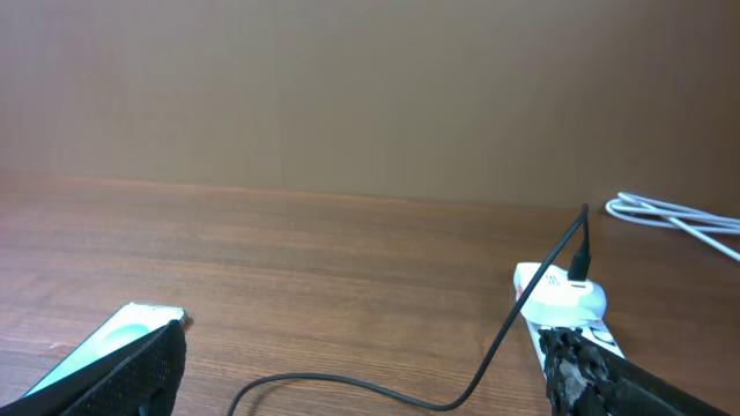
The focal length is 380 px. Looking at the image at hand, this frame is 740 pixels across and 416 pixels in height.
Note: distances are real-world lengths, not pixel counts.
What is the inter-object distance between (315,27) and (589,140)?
45.0 centimetres

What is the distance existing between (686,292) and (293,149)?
1.860 feet

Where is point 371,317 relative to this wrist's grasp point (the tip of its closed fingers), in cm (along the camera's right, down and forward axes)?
(0.5, 7.5, 27.9)

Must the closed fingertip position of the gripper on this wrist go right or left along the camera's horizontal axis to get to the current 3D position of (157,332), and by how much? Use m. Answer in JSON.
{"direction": "left", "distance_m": 0.047}

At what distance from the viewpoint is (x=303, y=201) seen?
0.621m

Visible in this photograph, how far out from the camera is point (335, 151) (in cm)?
62.8

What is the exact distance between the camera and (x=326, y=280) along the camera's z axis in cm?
42.9

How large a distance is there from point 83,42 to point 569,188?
822 millimetres

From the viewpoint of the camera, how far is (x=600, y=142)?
57.4 cm

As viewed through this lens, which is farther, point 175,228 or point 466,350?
point 175,228

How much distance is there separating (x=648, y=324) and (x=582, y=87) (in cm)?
34.0

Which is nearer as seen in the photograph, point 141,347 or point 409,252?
point 141,347

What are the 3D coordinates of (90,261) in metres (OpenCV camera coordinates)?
(-0.334, 0.067, 0.450)

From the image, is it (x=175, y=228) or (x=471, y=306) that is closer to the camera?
(x=471, y=306)

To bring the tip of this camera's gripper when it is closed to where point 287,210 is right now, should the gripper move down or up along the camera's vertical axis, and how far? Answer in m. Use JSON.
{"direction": "up", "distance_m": 0.028}

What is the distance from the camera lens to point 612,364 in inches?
2.83

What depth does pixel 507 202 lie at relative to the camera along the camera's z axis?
2.076 ft

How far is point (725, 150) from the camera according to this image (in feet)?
1.830

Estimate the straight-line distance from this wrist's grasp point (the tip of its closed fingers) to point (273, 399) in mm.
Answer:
235

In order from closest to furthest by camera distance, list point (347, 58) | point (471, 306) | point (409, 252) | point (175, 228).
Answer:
point (471, 306)
point (409, 252)
point (175, 228)
point (347, 58)

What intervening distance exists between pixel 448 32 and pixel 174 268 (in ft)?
1.572

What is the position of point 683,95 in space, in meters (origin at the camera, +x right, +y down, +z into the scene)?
(0.456, -0.160, 0.534)

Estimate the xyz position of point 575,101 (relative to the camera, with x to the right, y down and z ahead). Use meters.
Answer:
(0.309, -0.157, 0.553)

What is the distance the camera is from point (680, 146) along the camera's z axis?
56.3 centimetres

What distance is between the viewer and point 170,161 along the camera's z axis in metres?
0.670

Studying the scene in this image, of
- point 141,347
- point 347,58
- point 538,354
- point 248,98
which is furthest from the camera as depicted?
point 248,98

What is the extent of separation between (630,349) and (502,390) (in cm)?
14.2
